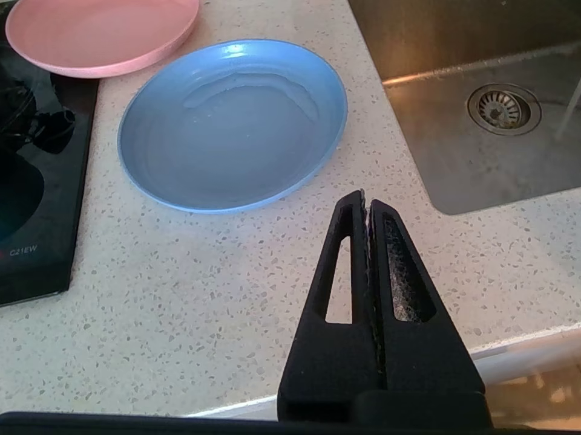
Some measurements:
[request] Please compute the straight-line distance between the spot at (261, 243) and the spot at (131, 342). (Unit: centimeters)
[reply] approx. 12 cm
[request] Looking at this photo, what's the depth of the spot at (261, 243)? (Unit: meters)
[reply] approx. 0.31 m
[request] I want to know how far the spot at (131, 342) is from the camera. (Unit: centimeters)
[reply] approx. 29 cm
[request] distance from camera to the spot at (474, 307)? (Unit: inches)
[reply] approx. 10 in
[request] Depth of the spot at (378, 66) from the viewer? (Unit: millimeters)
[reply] approx. 676 mm
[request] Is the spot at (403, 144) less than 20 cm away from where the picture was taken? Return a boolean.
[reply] false
